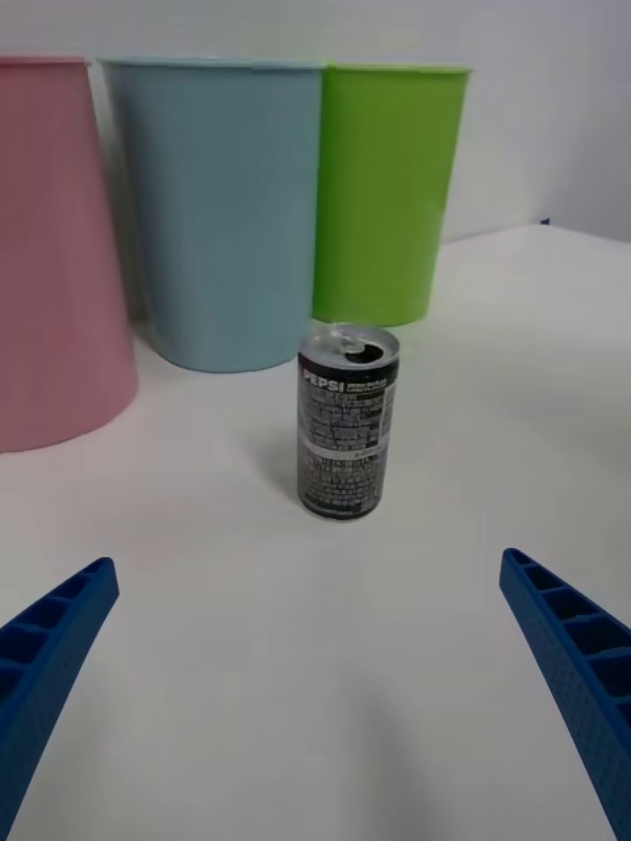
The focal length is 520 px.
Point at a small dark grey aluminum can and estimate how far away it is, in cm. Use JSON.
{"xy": [347, 422], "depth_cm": 26.2}
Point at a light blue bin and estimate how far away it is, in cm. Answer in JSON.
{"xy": [217, 212], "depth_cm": 36.9}
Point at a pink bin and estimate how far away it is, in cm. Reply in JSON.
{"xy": [51, 251], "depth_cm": 30.1}
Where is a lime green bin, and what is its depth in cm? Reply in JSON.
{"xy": [387, 189], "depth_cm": 45.2}
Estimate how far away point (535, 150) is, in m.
0.80
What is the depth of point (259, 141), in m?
0.35
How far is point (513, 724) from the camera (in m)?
0.20
